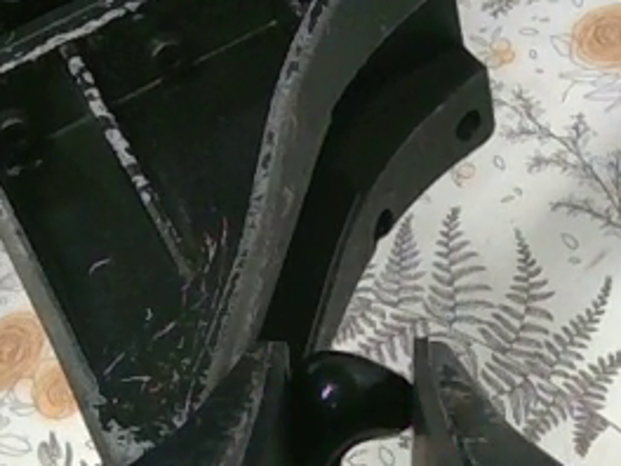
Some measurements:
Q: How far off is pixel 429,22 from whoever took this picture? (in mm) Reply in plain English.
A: The distance from the camera to pixel 429,22 is 220 millimeters.
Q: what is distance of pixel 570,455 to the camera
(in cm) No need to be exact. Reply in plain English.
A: The depth of pixel 570,455 is 34 centimeters.
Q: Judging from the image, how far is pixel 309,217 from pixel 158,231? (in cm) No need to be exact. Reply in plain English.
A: The estimated distance from pixel 158,231 to pixel 309,217 is 4 centimeters.
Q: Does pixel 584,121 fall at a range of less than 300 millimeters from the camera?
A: no
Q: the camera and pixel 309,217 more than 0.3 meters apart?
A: no
